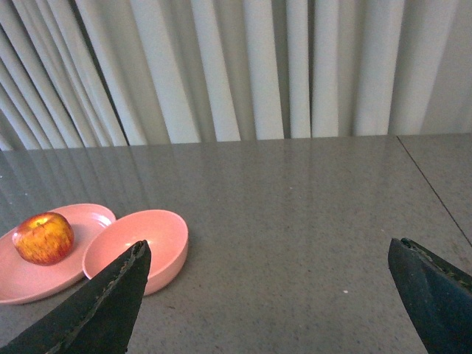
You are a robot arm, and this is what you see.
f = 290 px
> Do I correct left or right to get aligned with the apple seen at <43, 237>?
Should be left.
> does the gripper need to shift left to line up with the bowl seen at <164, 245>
yes
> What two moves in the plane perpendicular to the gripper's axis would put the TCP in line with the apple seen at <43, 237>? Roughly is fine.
The gripper should go 27 cm left and 20 cm down.
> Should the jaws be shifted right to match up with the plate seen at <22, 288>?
no
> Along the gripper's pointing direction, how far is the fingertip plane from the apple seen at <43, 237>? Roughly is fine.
Still 23 cm.
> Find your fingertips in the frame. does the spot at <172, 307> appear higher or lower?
The spot at <172, 307> is lower in the frame.
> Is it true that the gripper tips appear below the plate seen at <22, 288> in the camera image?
No.
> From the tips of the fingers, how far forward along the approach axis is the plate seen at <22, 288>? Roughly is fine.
The plate seen at <22, 288>: 19 cm.
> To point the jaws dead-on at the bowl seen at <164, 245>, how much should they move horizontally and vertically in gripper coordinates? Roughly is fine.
To line the gripper up with the bowl seen at <164, 245> in its own frame, it should move 11 cm left and 22 cm down.
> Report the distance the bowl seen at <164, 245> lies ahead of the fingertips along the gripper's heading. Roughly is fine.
Around 24 cm forward.
